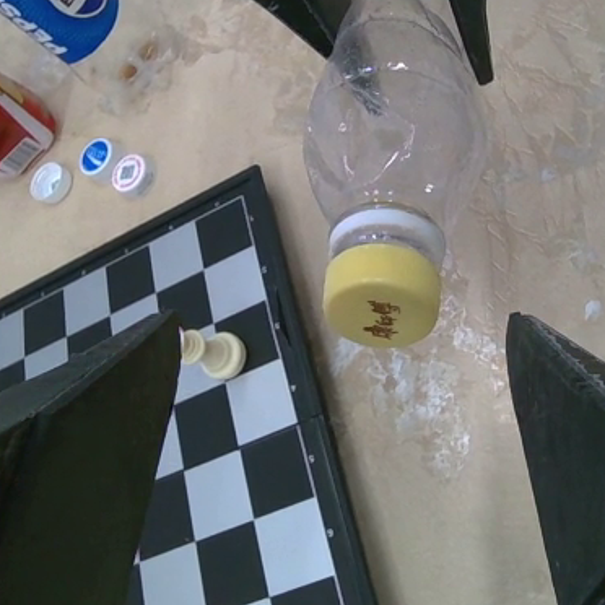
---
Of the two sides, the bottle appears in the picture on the right.
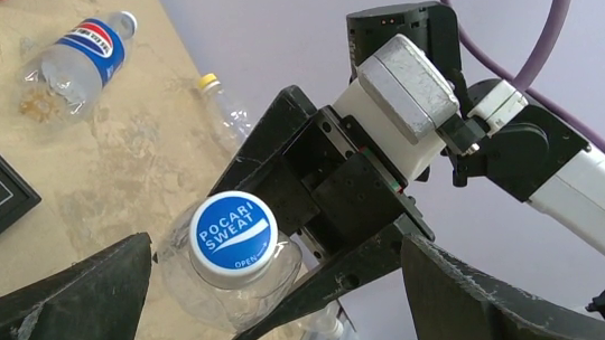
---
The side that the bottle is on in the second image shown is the left.
